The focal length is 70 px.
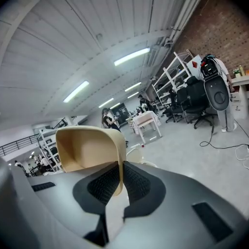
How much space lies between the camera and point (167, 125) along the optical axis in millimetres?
2332

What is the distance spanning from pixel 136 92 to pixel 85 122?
14.032ft

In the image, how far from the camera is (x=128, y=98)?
5173mm

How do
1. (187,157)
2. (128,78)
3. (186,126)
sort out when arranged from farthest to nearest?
1. (128,78)
2. (186,126)
3. (187,157)

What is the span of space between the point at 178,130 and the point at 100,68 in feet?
9.864

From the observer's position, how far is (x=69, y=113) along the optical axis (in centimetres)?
349.4

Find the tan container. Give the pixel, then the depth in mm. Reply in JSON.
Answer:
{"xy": [89, 147], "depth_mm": 144}

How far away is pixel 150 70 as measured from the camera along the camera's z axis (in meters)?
3.646

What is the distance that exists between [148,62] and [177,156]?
144.48 inches

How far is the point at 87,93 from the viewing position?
3.077m

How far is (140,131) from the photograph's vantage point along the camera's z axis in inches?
77.85

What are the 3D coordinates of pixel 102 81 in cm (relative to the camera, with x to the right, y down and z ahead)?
(-92.4, -184.6, 285.9)

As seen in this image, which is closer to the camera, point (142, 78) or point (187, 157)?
point (187, 157)

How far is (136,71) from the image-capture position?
322.8 centimetres

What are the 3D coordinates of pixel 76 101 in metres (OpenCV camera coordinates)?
(-2.304, -1.113, 3.050)

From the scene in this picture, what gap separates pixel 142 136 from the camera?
6.577 feet

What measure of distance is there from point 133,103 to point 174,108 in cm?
330.9

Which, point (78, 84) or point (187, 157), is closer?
point (187, 157)
